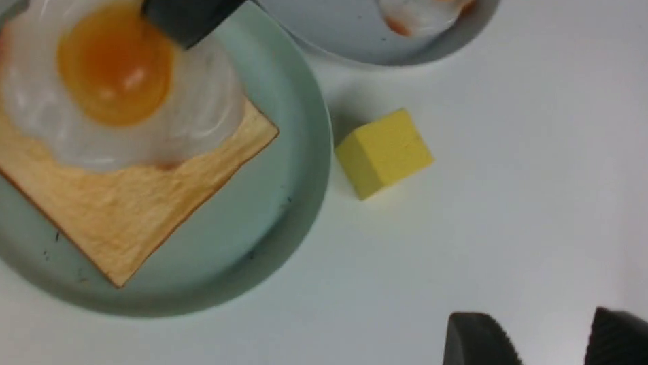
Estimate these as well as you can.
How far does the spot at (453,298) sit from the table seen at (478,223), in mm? roughly 50 millimeters
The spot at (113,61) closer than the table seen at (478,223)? yes
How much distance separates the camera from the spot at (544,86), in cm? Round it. roughly 42 centimeters
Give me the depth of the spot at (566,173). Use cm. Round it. roughly 41 centimeters
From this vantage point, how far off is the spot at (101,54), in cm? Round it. roughly 22 centimeters
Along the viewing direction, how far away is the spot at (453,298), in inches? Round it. roughly 14 inches
